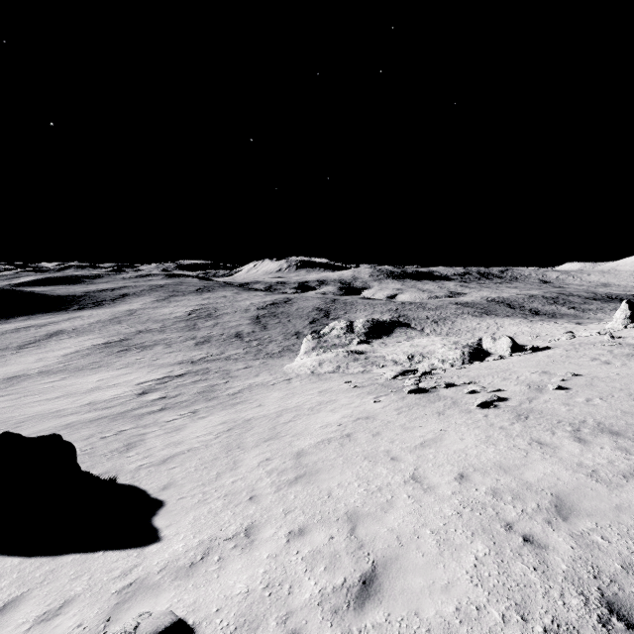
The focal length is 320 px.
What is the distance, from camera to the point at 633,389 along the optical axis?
12891mm

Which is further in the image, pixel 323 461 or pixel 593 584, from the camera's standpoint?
pixel 323 461

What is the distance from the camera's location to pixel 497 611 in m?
4.12

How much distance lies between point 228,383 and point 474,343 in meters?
25.9

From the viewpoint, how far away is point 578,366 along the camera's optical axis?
1853 cm

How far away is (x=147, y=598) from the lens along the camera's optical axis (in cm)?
519

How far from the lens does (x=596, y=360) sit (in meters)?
19.5

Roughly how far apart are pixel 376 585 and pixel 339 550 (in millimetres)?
1053

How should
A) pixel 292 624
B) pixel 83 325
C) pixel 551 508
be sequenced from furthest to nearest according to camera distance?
pixel 83 325, pixel 551 508, pixel 292 624

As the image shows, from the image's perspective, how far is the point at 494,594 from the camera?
437cm

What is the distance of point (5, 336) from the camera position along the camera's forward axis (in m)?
69.4

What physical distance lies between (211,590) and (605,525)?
6764 mm

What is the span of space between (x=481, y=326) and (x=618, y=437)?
58.3 meters

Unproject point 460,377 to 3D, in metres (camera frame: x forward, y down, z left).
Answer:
(20.58, 3.95, -9.29)

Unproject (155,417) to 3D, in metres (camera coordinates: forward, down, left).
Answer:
(18.64, 5.91, 9.52)

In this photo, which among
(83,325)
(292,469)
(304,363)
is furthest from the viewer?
(83,325)

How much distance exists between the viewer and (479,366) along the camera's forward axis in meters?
25.4

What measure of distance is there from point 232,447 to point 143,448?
4.29 metres

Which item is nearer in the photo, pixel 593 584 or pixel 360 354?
pixel 593 584

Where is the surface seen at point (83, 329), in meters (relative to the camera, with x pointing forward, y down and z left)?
(72.06, 2.81, 53.03)

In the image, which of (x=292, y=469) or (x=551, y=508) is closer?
(x=551, y=508)

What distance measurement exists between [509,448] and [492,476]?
1931 mm

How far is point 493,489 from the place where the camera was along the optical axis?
6.96 m
